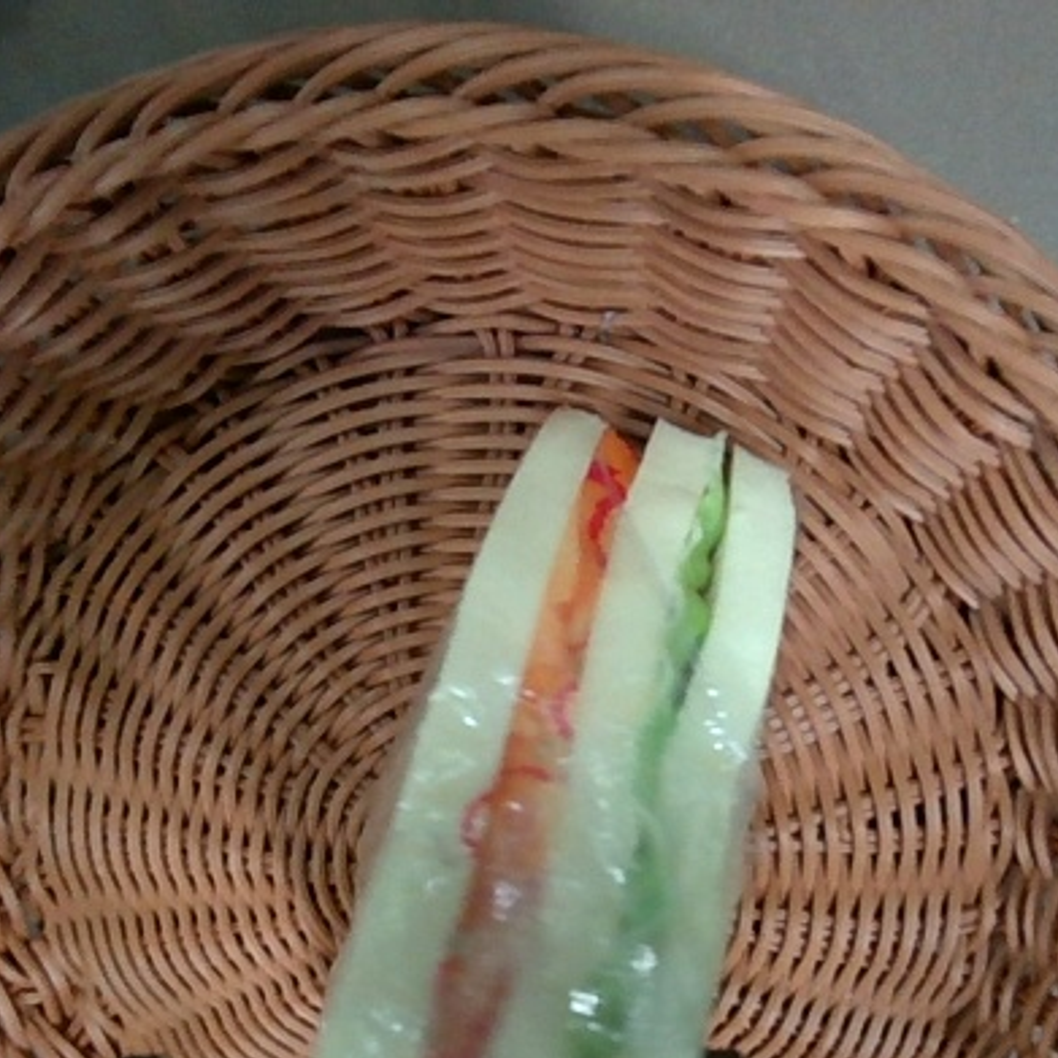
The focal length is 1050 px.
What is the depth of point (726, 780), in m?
0.16
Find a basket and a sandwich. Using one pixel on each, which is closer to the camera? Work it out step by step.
Basket: pixel (28, 539), depth ≈ 21.3 cm
Sandwich: pixel (569, 897), depth ≈ 13.9 cm
Compare the depths: 13.9 < 21.3
Closer: sandwich
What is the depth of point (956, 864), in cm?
21.3
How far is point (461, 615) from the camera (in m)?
0.16
